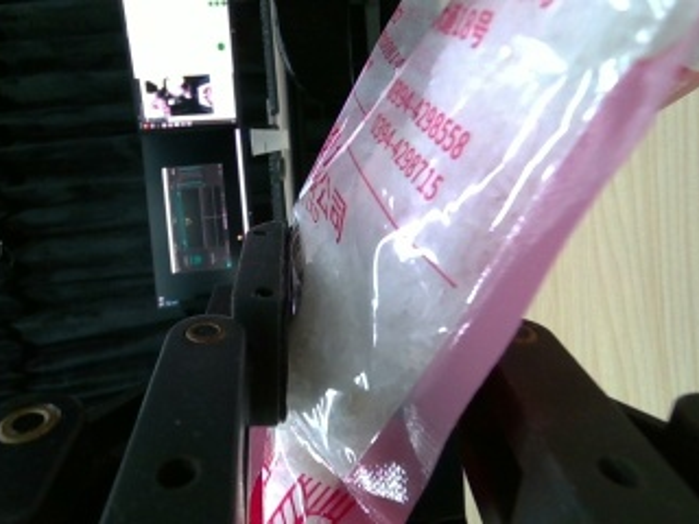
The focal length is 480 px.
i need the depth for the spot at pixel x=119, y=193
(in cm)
200.0
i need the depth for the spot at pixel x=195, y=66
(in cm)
158.1
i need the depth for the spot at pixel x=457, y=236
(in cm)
7.2
